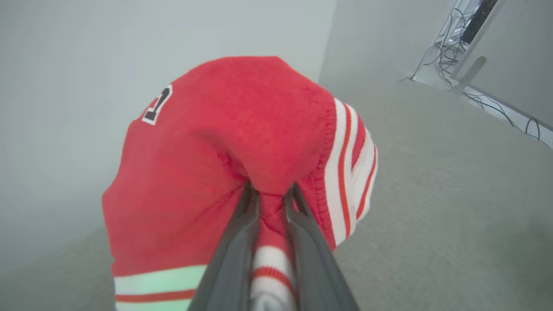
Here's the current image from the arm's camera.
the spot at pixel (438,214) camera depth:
26.7 cm
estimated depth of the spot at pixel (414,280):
21.3 cm
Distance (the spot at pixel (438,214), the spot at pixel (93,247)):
42.3 cm
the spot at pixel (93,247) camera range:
23.5 cm
